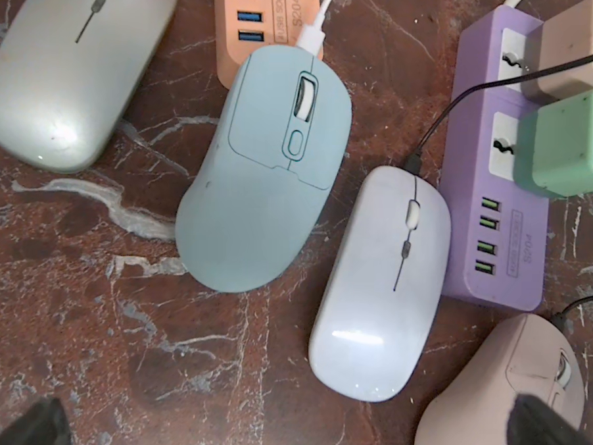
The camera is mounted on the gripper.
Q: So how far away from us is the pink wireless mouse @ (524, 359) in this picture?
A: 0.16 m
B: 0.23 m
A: B
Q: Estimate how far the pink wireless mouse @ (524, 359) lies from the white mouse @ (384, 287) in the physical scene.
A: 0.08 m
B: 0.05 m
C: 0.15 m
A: A
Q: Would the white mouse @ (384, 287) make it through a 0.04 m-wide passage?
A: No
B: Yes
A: A
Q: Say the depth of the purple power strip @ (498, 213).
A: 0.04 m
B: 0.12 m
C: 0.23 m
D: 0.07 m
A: C
